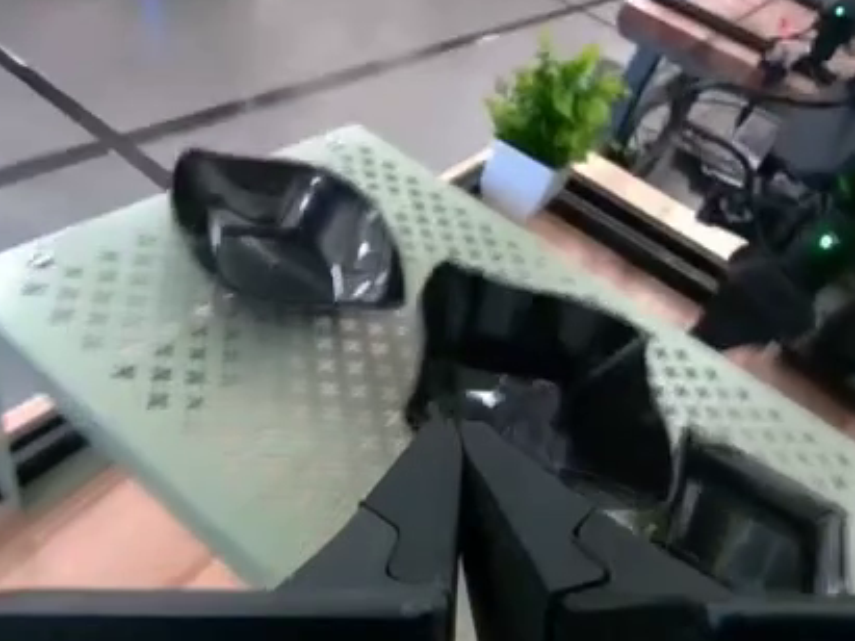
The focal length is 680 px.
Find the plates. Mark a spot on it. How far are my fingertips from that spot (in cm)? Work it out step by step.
Where the fingertips would meet: pixel (466, 458), depth ≈ 11.0 cm
Plates: pixel (288, 232), depth ≈ 27.0 cm
Ahead = object depth − fingertip depth = 27.0 − 11.0 = 16.0 cm
Right of the fingertips ≈ -5.7 cm
Down from the fingertips ≈ -6.2 cm
Distance = √(ahead² + right² + down²) = √(16.0² + (-5.7)² + (-6.2)²) = 18.1 cm
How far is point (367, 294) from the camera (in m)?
0.25
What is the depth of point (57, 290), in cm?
23.8
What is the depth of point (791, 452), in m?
0.29
